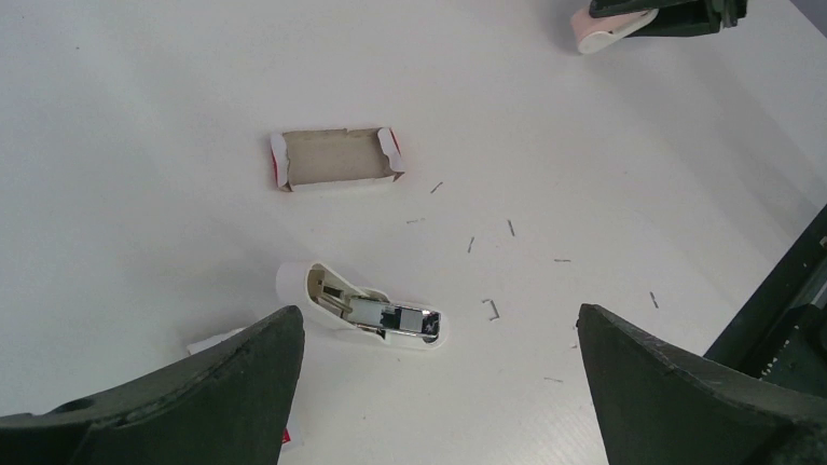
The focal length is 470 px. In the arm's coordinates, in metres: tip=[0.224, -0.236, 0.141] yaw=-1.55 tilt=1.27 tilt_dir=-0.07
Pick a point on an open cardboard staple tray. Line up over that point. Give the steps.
Open cardboard staple tray: pixel (338, 160)
Where the gripper would land: (381, 375)
Offset right in the image ≈ -0.036 m
Offset up in the image ≈ 0.135 m
Image right, in the arm's axes = (cos(yaw), sin(yaw)) = (cos(-1.55), sin(-1.55)) = (0.021, -1.000)
Image up, in the arm's axes = (-sin(yaw), cos(yaw)) = (1.000, 0.021)
Move = offset right · image right + offset up · image up = -0.036 · (0.021, -1.000) + 0.135 · (1.000, 0.021) = (0.134, 0.039) m
Target = tip + move = (0.224, -0.236) + (0.134, 0.039) = (0.358, -0.197) m
Distance to move = √(0.134² + 0.039²) = 0.140 m
Lined up before the move (within 0.02 m)? 0.140 ≥ 0.02, so no
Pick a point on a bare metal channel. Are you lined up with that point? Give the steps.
Bare metal channel: pixel (364, 310)
Where the gripper would land: (381, 375)
Offset right in the image ≈ -0.014 m
Offset up in the image ≈ 0.031 m
Image right, in the arm's axes = (cos(yaw), sin(yaw)) = (cos(-1.55), sin(-1.55)) = (0.021, -1.000)
Image up, in the arm's axes = (-sin(yaw), cos(yaw)) = (1.000, 0.021)
Move = offset right · image right + offset up · image up = -0.014 · (0.021, -1.000) + 0.031 · (1.000, 0.021) = (0.031, 0.015) m
Target = tip + move = (0.224, -0.236) + (0.031, 0.015) = (0.255, -0.221) m
Distance to move = √(0.031² + 0.015²) = 0.034 m
Lined up (within 0.02 m)? 0.034 ≥ 0.02, so no
